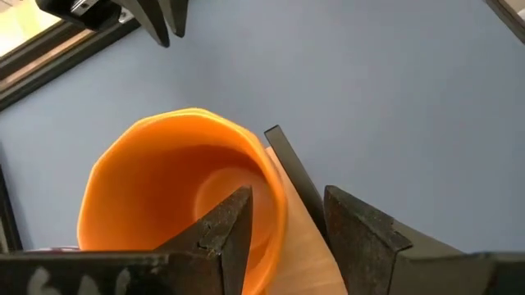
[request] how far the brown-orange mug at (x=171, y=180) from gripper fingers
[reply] Close to 3.0 in.
